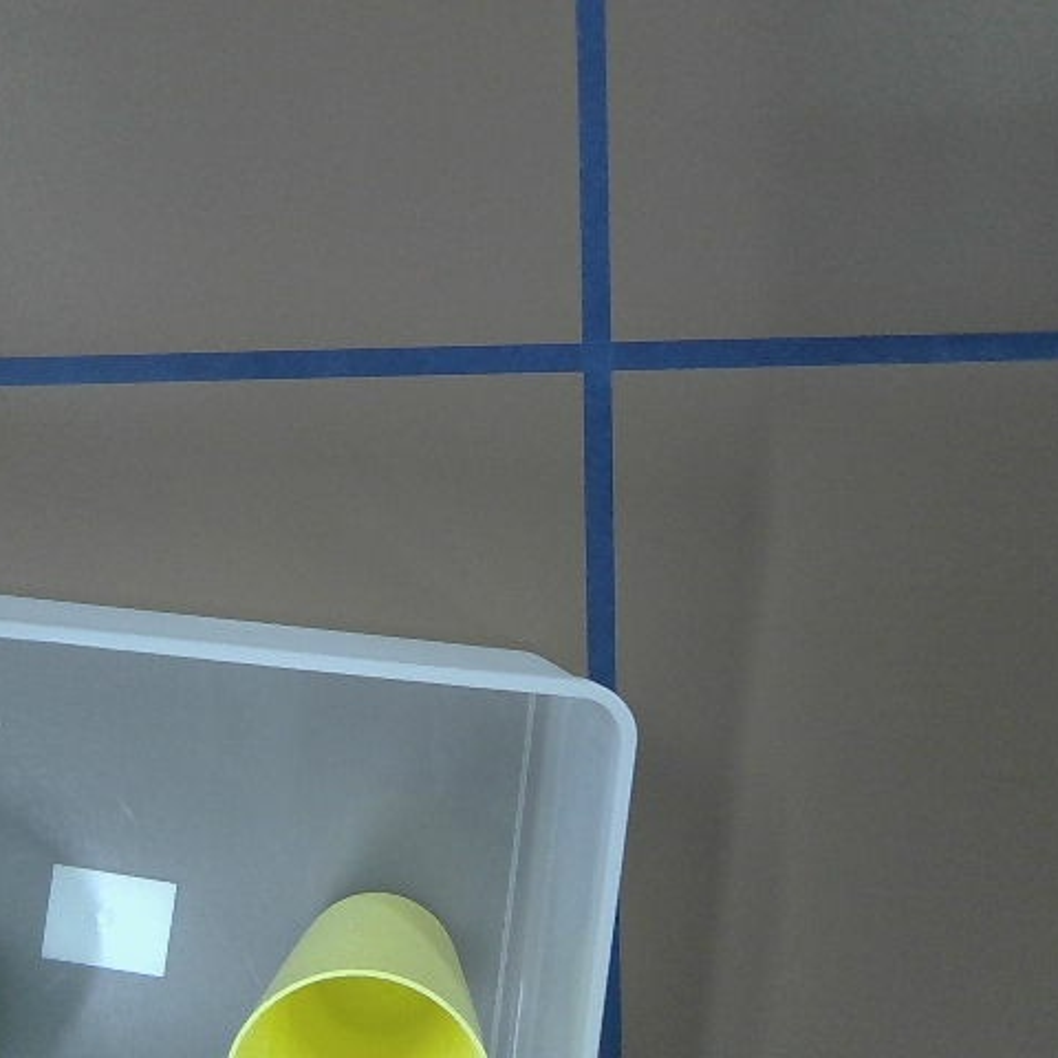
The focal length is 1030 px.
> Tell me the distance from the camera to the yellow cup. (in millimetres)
roughly 358 millimetres
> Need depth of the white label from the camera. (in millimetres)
roughly 368 millimetres
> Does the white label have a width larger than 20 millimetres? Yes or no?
yes
